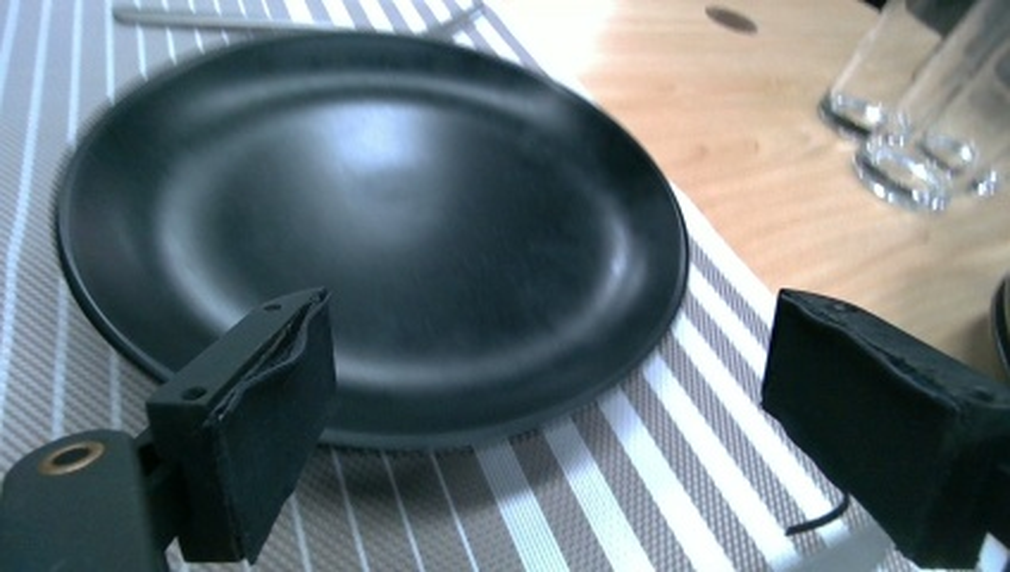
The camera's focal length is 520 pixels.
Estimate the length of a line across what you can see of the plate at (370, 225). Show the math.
Actual span ≈ 19.6 cm
Edges: (58, 239), (684, 239)
Apparent span = 684 - 58 = 626 px
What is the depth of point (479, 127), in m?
0.247
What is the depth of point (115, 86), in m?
0.226
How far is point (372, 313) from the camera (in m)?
0.170
